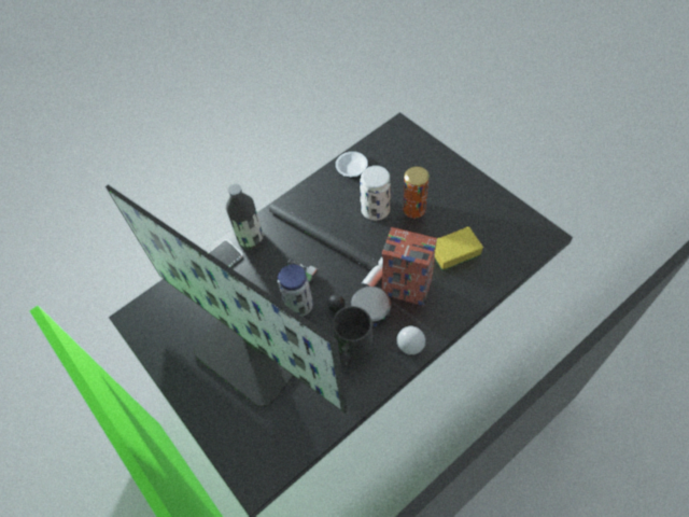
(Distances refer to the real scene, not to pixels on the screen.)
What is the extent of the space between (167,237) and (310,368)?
0.341 m

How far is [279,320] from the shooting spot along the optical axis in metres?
0.962

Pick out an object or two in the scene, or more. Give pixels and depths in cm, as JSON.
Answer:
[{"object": "jar", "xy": [375, 193], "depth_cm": 137.5}, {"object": "hammer", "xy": [333, 243], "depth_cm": 141.3}, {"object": "bowl", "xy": [351, 164], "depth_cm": 156.3}, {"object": "box", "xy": [408, 265], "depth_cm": 122.1}]

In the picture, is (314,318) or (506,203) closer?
(314,318)

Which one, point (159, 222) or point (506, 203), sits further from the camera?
point (506, 203)

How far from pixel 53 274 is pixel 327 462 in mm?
1267

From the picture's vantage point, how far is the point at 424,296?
1305 millimetres

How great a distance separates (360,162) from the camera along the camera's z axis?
5.124 feet

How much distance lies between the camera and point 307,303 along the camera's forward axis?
130.3cm

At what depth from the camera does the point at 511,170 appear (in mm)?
2375

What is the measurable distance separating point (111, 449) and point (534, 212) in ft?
4.740

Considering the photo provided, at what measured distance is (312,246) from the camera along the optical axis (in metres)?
1.439

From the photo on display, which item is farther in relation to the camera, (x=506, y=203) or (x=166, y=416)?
(x=166, y=416)

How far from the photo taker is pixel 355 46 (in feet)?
9.233

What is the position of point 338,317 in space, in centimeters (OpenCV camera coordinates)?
(-1.2, 12.2, 125.7)

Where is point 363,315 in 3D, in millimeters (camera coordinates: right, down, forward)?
(39, 118, 1263)

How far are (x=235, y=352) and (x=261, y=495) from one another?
0.301 metres

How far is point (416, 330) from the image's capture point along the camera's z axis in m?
1.254
